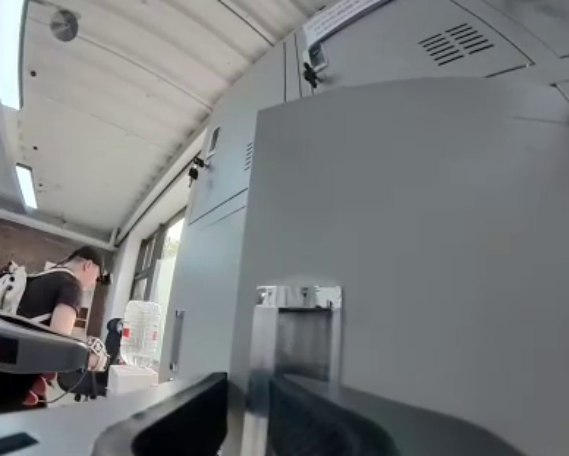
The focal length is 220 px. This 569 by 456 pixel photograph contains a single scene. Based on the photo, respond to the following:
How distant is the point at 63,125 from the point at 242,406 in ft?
8.893

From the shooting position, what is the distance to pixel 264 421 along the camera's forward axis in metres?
0.085

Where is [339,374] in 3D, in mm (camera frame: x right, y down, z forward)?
(29, 70, 93)

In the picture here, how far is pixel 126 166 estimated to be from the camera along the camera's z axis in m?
2.117

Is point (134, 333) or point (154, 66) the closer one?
point (134, 333)

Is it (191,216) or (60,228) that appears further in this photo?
(60,228)

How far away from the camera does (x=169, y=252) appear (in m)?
2.490

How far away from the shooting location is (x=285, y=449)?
0.234 ft

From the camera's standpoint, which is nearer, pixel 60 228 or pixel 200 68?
pixel 200 68

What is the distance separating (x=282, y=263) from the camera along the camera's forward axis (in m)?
0.118

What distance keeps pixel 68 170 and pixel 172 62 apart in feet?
6.520

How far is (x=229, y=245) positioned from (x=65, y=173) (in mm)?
3200

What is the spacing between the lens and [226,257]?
294 mm

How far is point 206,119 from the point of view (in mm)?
1766

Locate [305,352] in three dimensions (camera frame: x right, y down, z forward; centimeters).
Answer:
(1.2, 6.0, 9.8)

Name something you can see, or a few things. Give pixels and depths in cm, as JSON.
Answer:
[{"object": "bright metal handle plate", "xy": [291, 364], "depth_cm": 9.7}]

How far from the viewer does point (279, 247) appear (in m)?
0.122

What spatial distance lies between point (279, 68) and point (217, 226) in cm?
35.1
